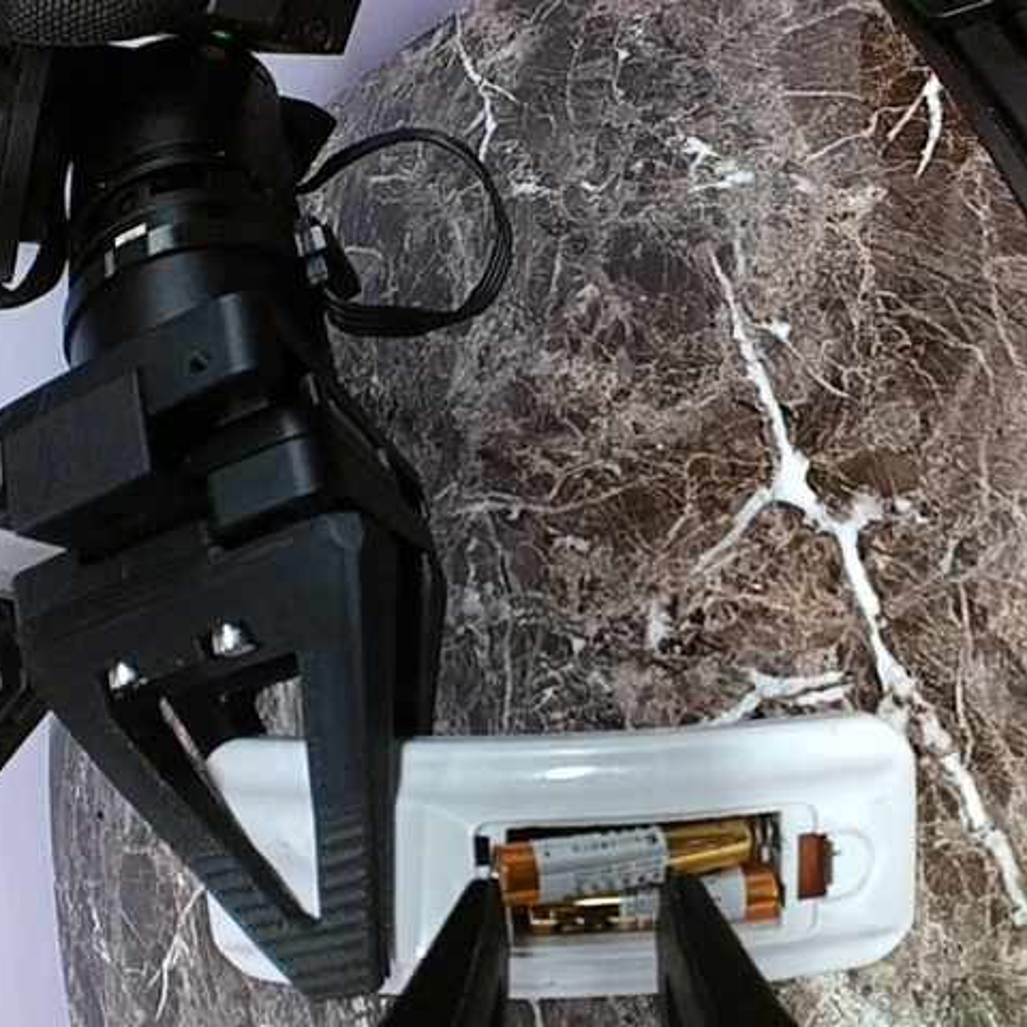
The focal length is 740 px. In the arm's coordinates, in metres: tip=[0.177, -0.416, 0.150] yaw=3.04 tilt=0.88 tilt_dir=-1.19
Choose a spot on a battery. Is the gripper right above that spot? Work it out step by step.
Battery: pixel (544, 871)
Spot straight below the gripper: (626, 889)
Offset right in the image ≈ -0.011 m
Offset up in the image ≈ 0.004 m
Image right, in the arm's axes = (cos(yaw), sin(yaw)) = (cos(3.04), sin(3.04)) = (-0.995, 0.101)
Image up, in the arm's axes = (-sin(yaw), cos(yaw)) = (-0.101, -0.995)
Move = offset right * image right + offset up * image up = -0.011 * (-0.995, 0.101) + 0.004 * (-0.101, -0.995) = (0.011, -0.005) m
New position = tip + move = (0.177, -0.416) + (0.011, -0.005) = (0.188, -0.421) m
Distance to move = sqrt(0.011^2 + (-0.005)^2) = 0.012 m
Lined up (within 0.02 m)? 0.012 < 0.02, so yes
